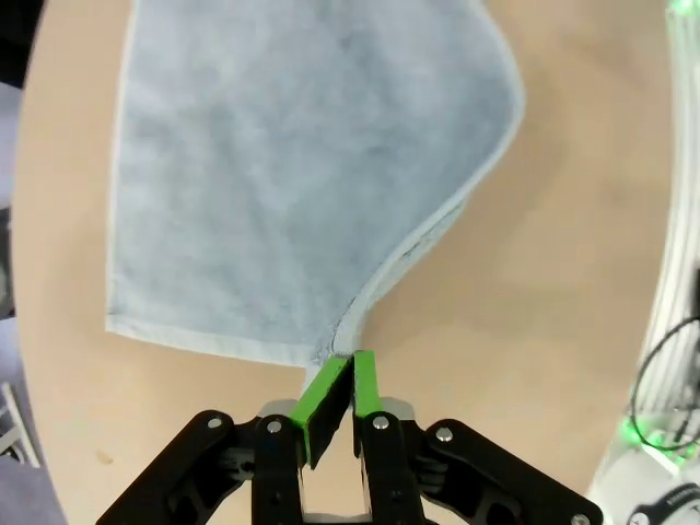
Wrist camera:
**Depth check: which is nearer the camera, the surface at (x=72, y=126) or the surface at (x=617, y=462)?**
surface at (x=72, y=126)

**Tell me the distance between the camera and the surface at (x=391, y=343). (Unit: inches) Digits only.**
11.2

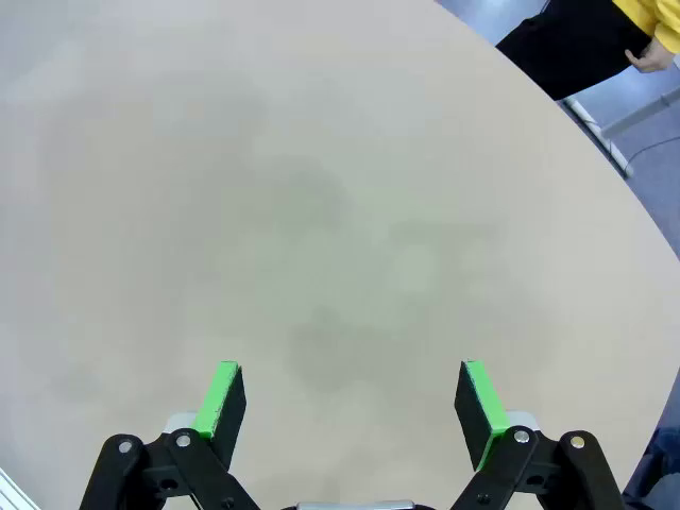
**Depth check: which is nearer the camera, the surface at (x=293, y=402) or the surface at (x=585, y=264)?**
surface at (x=293, y=402)

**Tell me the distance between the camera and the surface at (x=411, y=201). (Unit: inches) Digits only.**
11.2

